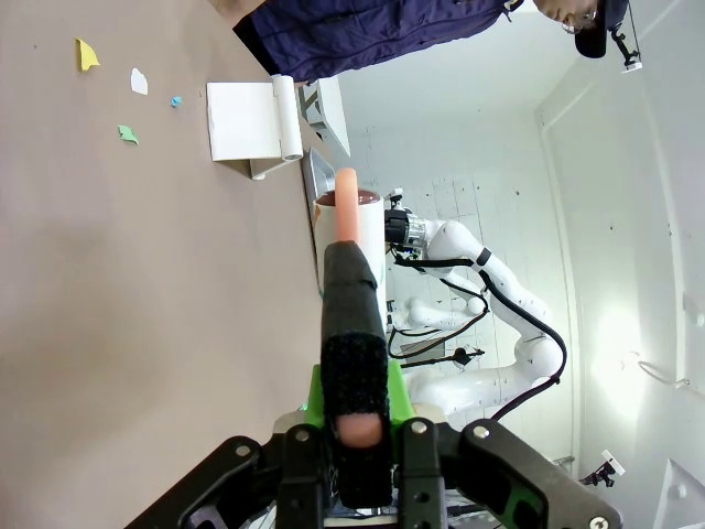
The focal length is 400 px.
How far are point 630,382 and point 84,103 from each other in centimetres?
365.3

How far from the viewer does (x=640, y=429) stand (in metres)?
2.543

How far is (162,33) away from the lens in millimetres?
320

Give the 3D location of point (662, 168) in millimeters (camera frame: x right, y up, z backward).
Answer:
(2051, 796, -2071)

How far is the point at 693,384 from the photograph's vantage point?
6.195 ft

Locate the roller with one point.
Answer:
(353,215)

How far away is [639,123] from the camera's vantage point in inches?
87.40

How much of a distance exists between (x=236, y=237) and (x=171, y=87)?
0.198 m

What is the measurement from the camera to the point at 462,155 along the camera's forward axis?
4.259 meters

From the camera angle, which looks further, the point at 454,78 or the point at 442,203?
the point at 442,203

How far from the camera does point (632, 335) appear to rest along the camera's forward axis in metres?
2.712

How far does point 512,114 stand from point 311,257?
14.178 feet

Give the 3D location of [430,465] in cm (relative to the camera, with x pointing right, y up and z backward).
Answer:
(1.7, -4.3, -8.8)

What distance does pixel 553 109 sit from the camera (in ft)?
11.925

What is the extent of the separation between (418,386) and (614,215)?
9.167 feet

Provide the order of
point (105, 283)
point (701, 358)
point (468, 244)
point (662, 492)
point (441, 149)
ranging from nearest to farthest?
point (105, 283)
point (468, 244)
point (701, 358)
point (662, 492)
point (441, 149)

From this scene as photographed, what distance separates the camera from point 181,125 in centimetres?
36.1

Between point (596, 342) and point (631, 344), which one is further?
point (596, 342)
